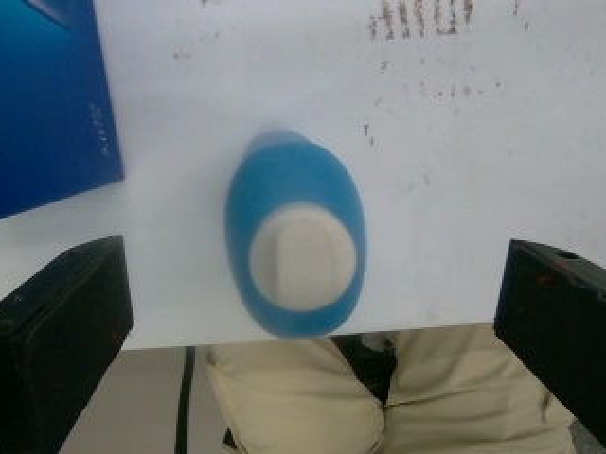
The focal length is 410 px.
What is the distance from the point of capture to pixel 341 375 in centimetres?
54.7

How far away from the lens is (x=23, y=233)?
11.54 inches

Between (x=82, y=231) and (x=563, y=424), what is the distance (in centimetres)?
53.0

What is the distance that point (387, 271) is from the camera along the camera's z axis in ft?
1.080

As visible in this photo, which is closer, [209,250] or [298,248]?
[298,248]

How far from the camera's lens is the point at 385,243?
12.73 inches

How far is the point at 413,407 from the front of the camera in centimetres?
53.7

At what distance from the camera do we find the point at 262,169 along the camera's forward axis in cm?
14.4

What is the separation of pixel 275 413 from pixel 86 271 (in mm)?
468

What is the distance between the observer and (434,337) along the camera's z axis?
0.513 meters

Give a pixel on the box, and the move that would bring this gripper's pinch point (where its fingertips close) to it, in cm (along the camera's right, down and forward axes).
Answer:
(12, 93), offset (-12.5, -6.5, 5.1)

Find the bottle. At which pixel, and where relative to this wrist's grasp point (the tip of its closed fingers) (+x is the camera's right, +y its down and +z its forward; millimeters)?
(296,248), offset (-3, -2, -2)

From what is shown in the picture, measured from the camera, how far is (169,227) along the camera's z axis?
0.304m

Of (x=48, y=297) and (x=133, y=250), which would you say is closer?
(x=48, y=297)

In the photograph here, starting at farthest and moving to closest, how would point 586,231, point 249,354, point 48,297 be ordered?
point 249,354, point 586,231, point 48,297

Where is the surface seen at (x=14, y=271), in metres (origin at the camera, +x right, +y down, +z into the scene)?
(-0.223, 0.034, 0.298)

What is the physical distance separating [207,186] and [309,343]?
29.9 cm

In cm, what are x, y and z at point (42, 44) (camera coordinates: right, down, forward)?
(-12.9, -9.0, 19.2)

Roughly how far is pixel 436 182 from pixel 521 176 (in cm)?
6.5
